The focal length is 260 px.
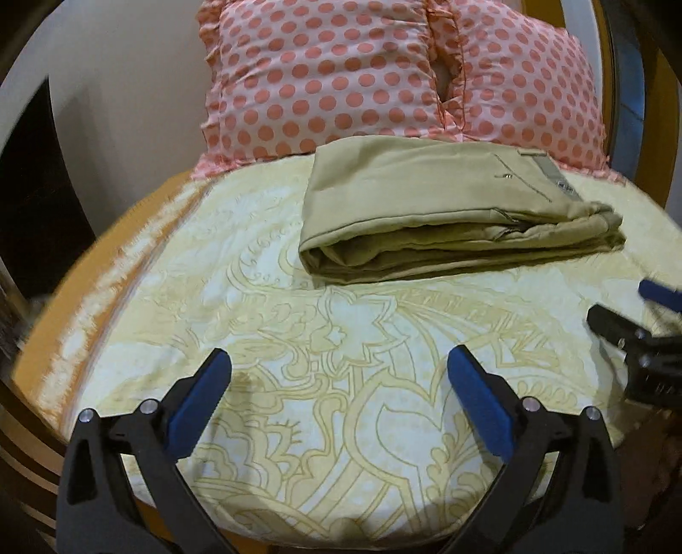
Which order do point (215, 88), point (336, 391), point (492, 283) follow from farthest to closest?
1. point (215, 88)
2. point (492, 283)
3. point (336, 391)

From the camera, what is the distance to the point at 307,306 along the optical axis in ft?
0.502

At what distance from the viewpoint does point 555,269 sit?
0.489 feet

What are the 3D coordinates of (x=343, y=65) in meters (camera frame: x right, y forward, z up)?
(0.006, 0.334, 0.361)

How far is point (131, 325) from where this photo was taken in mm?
152

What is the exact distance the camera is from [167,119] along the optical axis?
46.8 cm

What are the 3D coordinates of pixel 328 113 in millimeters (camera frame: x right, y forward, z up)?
(-18, 372, 273)

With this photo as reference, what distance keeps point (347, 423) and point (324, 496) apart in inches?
1.37

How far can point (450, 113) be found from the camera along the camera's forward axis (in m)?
0.417

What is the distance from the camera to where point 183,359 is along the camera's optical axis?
12.9 centimetres

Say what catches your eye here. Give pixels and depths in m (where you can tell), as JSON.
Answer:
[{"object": "yellow patterned bedsheet", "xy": [341, 383], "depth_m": 0.115}, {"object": "khaki pants", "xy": [443, 209], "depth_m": 0.150}, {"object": "sheet", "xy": [111, 272]}]

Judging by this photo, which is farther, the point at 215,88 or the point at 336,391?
the point at 215,88

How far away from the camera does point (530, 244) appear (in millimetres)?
147

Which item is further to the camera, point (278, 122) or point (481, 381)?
point (278, 122)

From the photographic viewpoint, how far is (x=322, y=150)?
0.281 meters

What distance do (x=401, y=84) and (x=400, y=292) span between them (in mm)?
401

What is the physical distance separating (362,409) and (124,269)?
283 mm

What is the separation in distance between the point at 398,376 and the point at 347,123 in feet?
1.322
